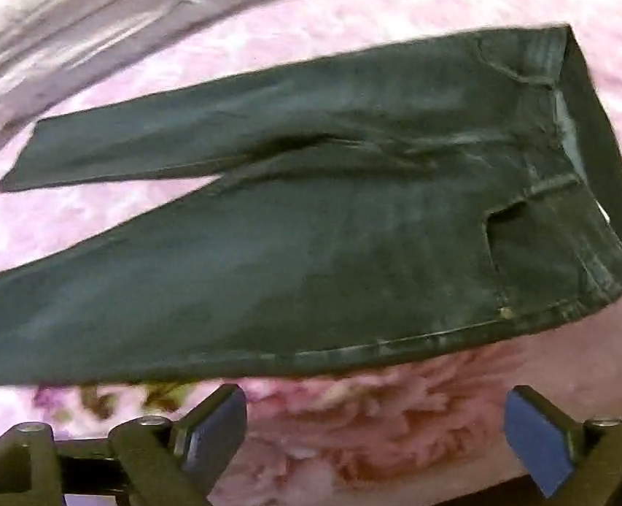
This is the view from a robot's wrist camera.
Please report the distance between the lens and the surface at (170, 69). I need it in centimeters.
That's 93.0 centimeters.

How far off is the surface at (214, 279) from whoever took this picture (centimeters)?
The camera is 56.8 centimeters from the surface at (214, 279).

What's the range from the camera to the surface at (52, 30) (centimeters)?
91.8 centimeters, roughly.

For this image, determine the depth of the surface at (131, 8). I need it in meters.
Somewhere near 0.924 meters.

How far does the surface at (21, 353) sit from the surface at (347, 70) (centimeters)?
Around 55.8 centimeters.

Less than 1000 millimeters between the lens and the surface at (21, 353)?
Yes

